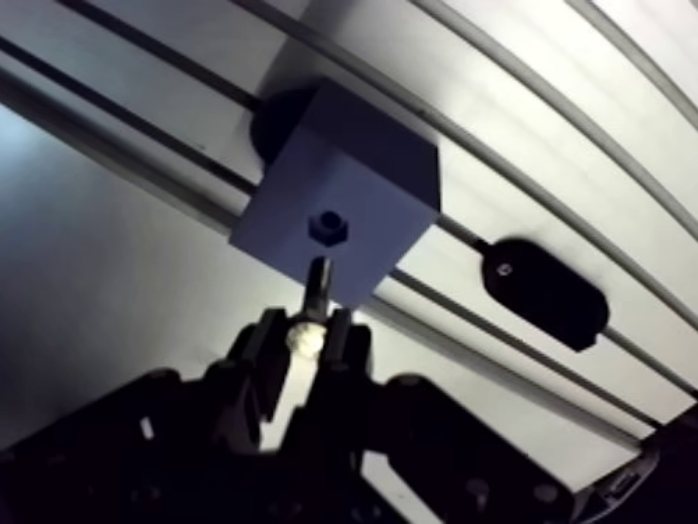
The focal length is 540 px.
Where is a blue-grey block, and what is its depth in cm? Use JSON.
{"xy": [353, 170], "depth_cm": 22.6}
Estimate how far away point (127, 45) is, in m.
0.254
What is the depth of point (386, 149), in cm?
24.8
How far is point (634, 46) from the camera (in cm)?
25.3
